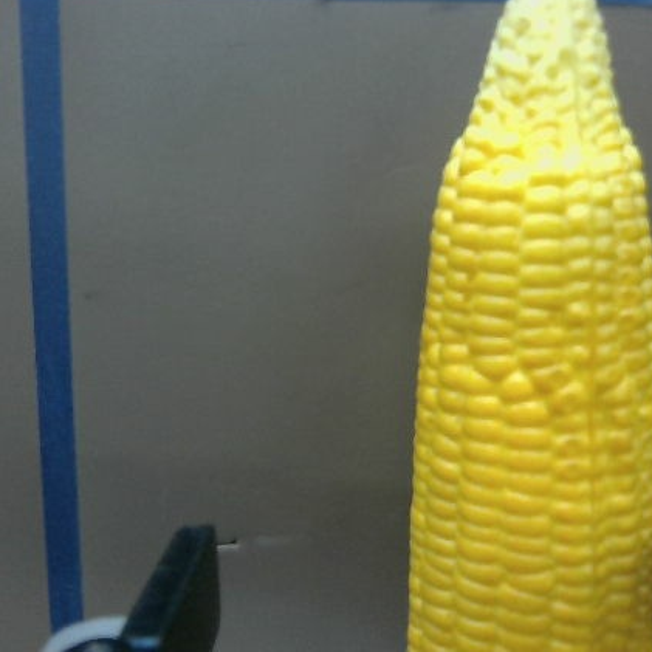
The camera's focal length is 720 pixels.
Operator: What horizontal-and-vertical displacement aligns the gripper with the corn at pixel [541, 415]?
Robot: right by 0.6in, then up by 1.5in
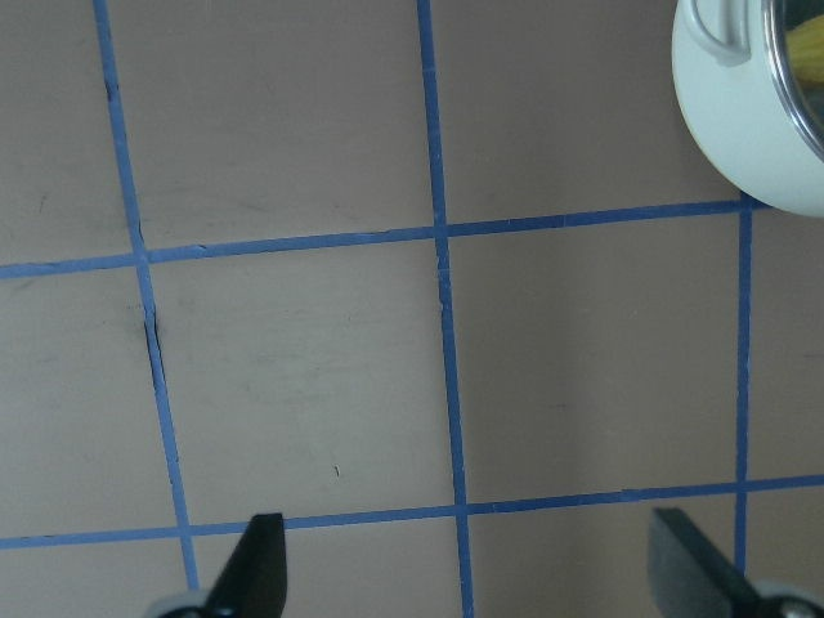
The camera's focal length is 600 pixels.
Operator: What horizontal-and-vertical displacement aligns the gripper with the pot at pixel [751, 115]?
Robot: right by 7.5in, then up by 6.1in
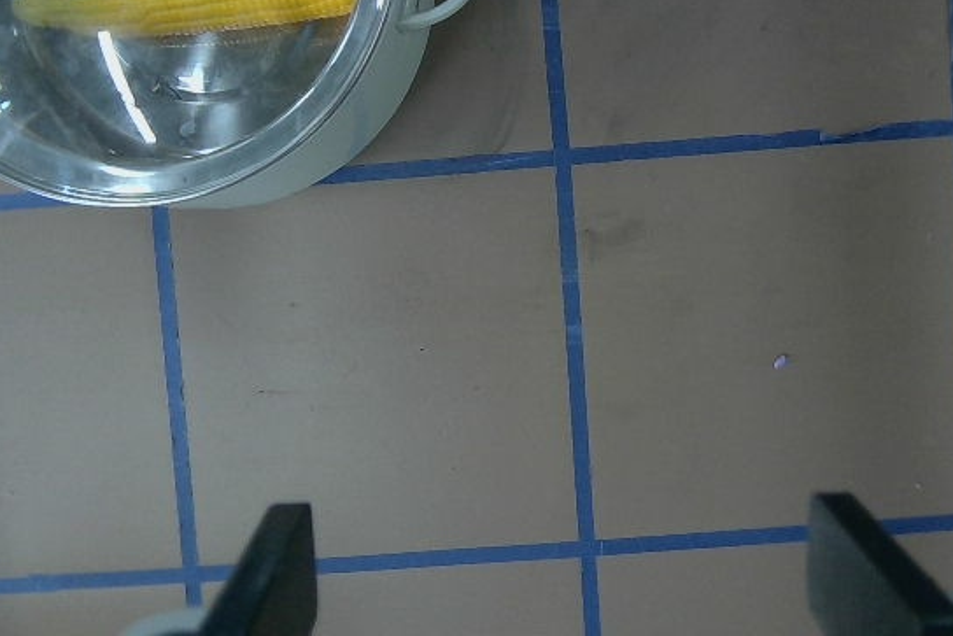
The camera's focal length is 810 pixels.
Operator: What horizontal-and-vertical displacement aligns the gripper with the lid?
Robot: left by 7.8in, then up by 4.5in
